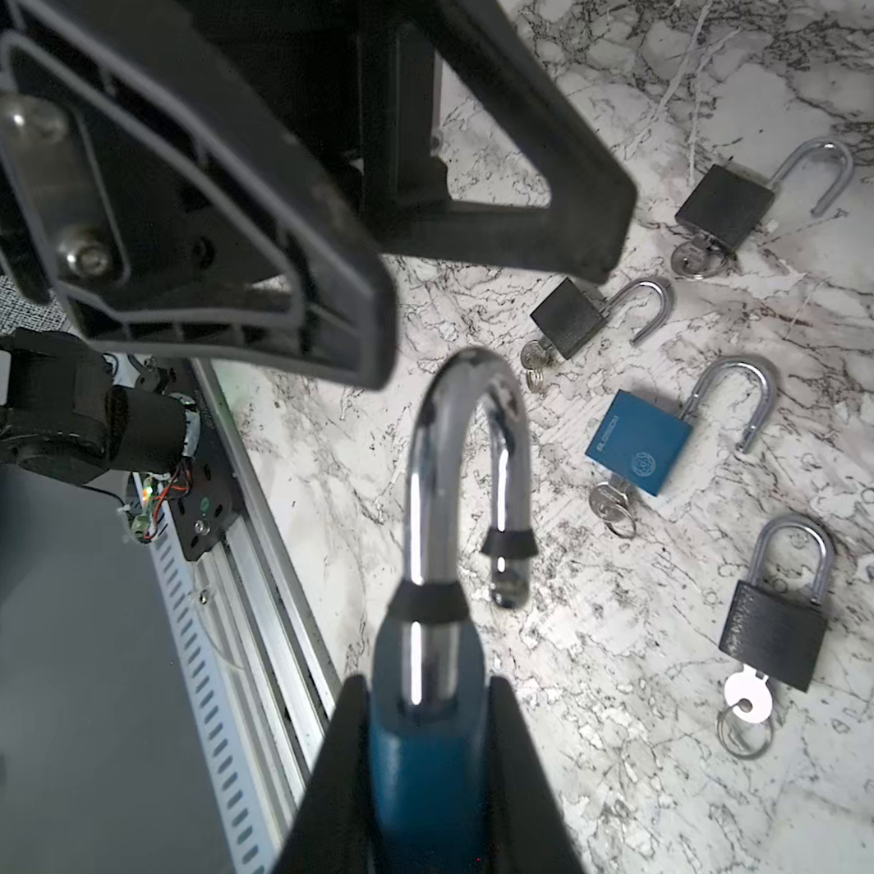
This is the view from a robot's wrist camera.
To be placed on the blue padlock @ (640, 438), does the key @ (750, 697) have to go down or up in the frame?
up

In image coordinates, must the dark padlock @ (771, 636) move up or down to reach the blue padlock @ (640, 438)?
up

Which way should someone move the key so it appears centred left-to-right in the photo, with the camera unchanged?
left

